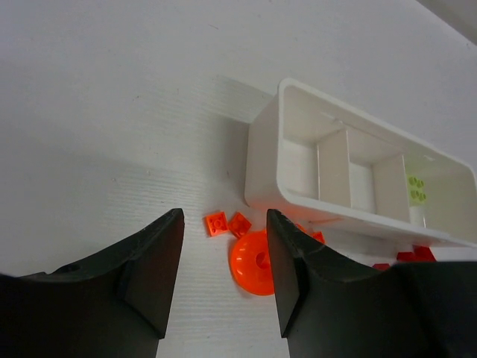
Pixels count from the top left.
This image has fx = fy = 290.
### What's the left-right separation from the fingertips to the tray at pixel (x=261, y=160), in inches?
Maybe 0.9 inches to the right.

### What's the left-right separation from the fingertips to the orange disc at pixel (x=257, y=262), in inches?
Maybe 0.8 inches to the right.

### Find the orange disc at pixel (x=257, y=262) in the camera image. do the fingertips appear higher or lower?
The fingertips are higher in the camera image.

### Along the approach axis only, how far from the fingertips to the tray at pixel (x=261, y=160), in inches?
I'd say 2.8 inches.

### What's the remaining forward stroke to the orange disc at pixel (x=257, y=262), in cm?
The orange disc at pixel (x=257, y=262): 1.3 centimeters.

